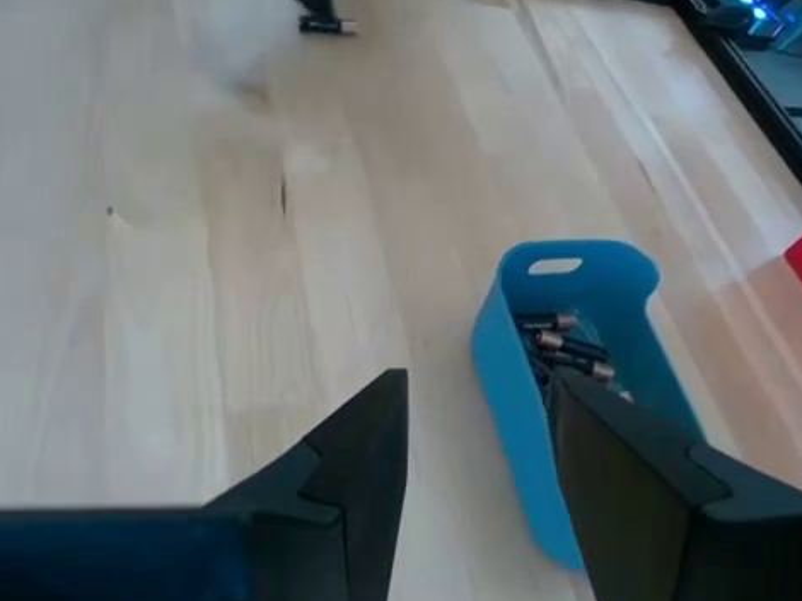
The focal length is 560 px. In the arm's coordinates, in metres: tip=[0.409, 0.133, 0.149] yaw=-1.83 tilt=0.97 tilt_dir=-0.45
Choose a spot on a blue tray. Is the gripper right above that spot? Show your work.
Blue tray: at (601, 287)
Spot straight below the gripper: (360, 542)
Error right in the image ≈ 0.123 m
Error up in the image ≈ 0.135 m
Image right, in the arm's axes = (cos(yaw), sin(yaw)) = (cos(-1.83), sin(-1.83)) = (-0.256, -0.967)
Image up, in the arm's axes = (-sin(yaw), cos(yaw)) = (0.967, -0.256)
Move = error right · image right + error up · image up = 0.123 · (-0.256, -0.967) + 0.135 · (0.967, -0.256) = (0.099, -0.154) m
Goal = tip + move = (0.409, 0.133) + (0.099, -0.154) = (0.508, -0.021) m
Distance to move = √(0.099² + (-0.154)²) = 0.183 m
Lined up (within 0.02 m)? 0.183 ≥ 0.02, so no
